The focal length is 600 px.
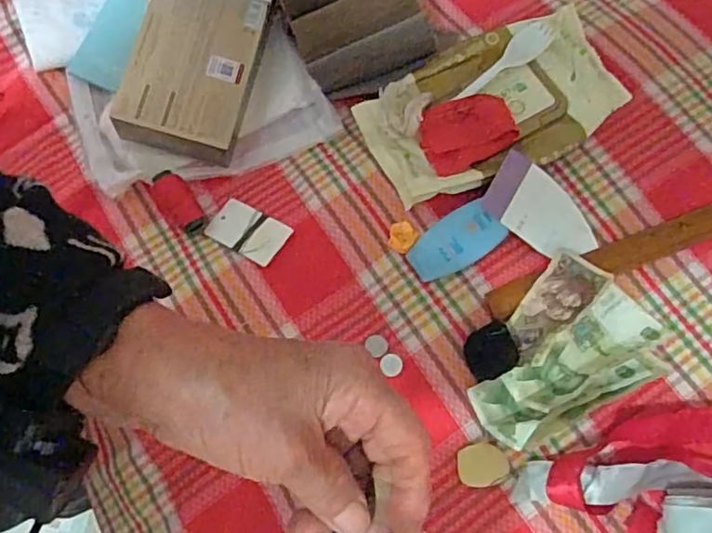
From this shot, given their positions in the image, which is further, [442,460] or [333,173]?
[333,173]

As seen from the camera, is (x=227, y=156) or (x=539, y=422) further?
(x=227, y=156)

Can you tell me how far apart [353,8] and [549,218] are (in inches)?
10.02

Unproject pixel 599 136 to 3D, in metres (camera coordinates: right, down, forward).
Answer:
(0.212, -0.113, 0.523)

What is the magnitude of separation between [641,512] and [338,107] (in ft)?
1.34

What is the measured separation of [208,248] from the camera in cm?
52.1

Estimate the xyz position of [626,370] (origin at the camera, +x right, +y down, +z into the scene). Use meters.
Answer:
(0.206, 0.080, 0.458)

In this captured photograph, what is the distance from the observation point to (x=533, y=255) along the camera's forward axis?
19.61 inches

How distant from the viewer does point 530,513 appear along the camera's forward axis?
0.44 meters

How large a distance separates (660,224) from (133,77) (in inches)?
18.24

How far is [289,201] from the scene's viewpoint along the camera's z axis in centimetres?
53.4

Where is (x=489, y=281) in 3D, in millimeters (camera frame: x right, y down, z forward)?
(110, 13, 496)

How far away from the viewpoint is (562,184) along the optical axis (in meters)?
0.52

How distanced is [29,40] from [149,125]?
0.17 meters

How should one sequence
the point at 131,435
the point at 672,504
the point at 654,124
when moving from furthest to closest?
the point at 654,124
the point at 131,435
the point at 672,504

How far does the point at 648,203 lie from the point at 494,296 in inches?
6.20

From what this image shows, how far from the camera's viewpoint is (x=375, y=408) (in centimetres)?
25.8

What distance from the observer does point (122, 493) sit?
19.10 inches

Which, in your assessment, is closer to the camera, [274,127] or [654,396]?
[654,396]

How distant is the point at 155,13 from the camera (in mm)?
526

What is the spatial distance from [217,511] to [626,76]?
1.674ft

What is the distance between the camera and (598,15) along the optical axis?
0.58 metres

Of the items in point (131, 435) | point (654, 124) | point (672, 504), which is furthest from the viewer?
point (654, 124)
